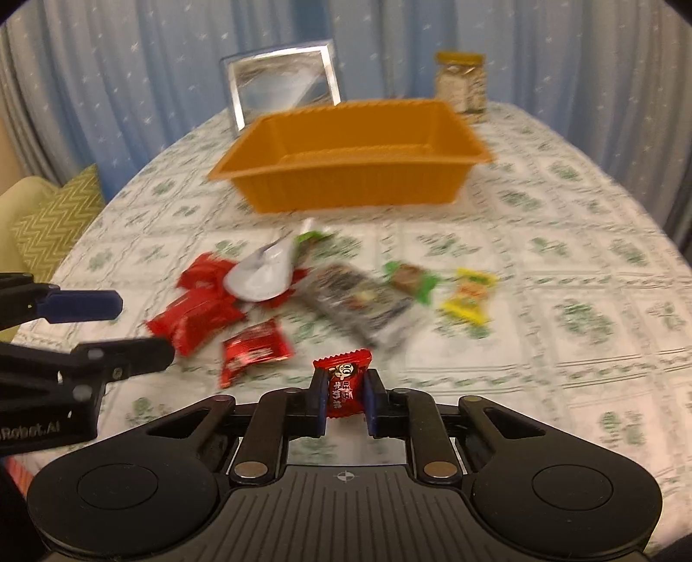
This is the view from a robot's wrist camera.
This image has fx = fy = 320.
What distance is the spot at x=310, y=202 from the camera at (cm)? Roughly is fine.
31 cm.
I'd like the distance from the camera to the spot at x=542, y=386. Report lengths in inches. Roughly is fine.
6 in.
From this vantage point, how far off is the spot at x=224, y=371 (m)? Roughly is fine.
0.19 m.
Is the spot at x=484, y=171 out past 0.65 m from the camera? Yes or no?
No.
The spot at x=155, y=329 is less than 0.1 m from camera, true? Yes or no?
No.
